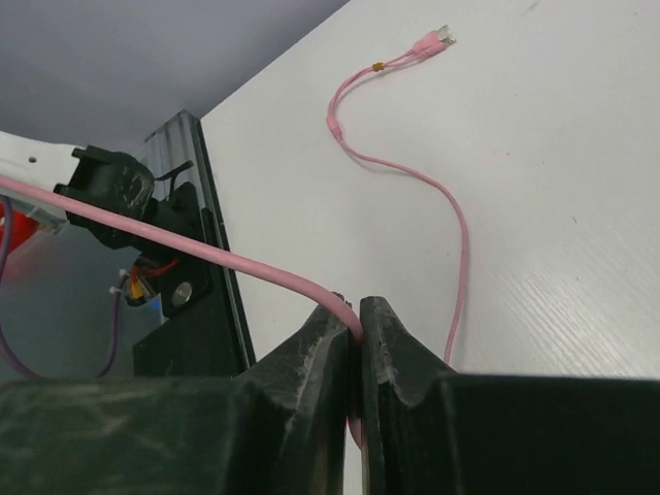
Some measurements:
distance from point x=641, y=61 to point x=588, y=245, in inches? A rough figure will do.
About 7 in, straight-line.
Looking at this photo, what's the depth of point x=555, y=303, in inches? A rough figure will do.
12 in, roughly.
What's the z-distance of point x=281, y=325 from the camera, in inches? A rough figure will do.
Approximately 17 in.
Give the depth of point x=420, y=112 relative to the camera. Report lengths in inches. A rough figure will do.
Looks like 18 in.
Has point x=588, y=245 got more than 30 in of space between it and the camera?
No
